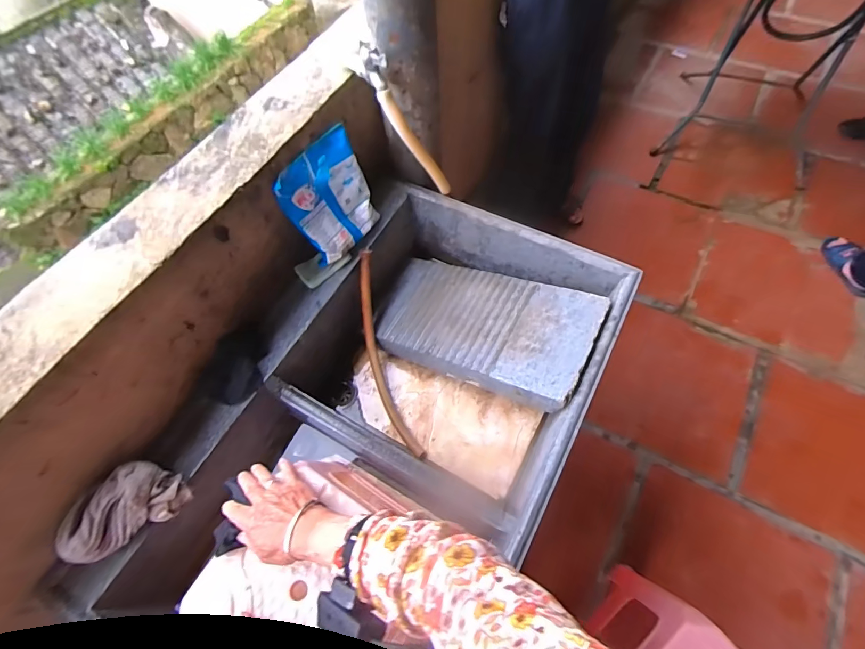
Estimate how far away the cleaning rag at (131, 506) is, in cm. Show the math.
Edge pixels: (55, 552), (182, 476)
Real span: about 21.7 cm
Apparent span = sqrt((182 - 55)^2 + (552 - 476)^2) = 148 px
Focal length: about 420 px
Distance from the camera = focal length * real span / apparent span = 420 * 21.7 / 148 = 61.6 cm
